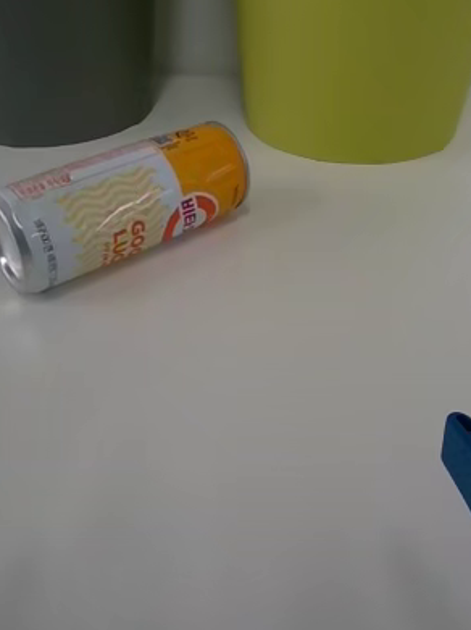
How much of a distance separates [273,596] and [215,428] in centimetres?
6.6

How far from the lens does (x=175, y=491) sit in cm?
22.1

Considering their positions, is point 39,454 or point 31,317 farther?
point 31,317

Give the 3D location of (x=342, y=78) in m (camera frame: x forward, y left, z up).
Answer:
(0.380, -0.066, 0.146)

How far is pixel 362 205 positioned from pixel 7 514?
0.845 feet

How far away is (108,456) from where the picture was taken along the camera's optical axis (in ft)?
0.763

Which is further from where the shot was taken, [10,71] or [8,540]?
[10,71]

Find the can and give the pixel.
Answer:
(118, 207)

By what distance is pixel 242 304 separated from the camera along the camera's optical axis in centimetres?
30.1

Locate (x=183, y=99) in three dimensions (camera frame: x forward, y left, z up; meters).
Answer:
(0.518, 0.044, 0.182)

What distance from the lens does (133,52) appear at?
0.439 m

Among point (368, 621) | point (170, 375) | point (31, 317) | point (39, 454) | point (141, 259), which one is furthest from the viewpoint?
point (141, 259)

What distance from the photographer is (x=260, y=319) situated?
293mm

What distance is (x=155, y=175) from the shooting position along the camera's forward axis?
30.9 centimetres

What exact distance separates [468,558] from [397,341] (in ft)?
0.328

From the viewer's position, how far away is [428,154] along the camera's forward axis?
0.427m

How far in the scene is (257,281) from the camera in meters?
0.315

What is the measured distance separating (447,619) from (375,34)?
30.2 centimetres
